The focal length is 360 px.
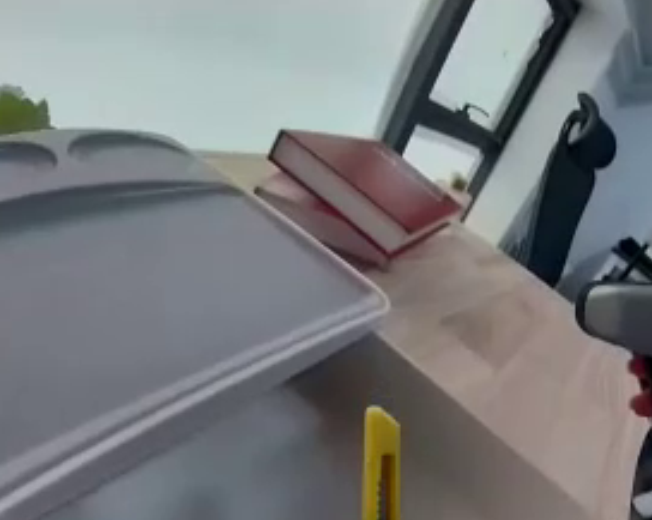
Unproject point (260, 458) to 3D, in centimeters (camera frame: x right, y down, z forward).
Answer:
(-3.4, 9.5, 15.8)

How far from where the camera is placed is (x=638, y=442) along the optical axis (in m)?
0.277

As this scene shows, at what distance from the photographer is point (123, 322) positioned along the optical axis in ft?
0.394

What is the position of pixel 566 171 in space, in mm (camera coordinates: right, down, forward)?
(642, -273, 886)

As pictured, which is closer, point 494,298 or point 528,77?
point 494,298

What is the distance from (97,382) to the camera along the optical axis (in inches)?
3.72

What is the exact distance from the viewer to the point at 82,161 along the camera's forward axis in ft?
0.698

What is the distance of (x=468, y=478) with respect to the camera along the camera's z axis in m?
0.147

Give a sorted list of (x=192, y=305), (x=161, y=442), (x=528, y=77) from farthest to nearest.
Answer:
(x=528, y=77) → (x=192, y=305) → (x=161, y=442)

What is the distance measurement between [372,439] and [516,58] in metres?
1.975

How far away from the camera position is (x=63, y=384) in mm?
90

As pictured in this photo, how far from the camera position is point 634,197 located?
6.780 ft

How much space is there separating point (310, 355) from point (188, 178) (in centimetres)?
15.9

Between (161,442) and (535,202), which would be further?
(535,202)

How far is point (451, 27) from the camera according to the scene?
1.104m

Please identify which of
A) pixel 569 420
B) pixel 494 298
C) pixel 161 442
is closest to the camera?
pixel 161 442

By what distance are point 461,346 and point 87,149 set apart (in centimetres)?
34.0

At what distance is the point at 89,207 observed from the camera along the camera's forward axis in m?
0.175

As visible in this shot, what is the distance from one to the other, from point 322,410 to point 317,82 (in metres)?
1.058

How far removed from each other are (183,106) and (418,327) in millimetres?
805

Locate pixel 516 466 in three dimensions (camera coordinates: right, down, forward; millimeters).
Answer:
(89, 93, 134)

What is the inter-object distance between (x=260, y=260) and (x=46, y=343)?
4.11 inches
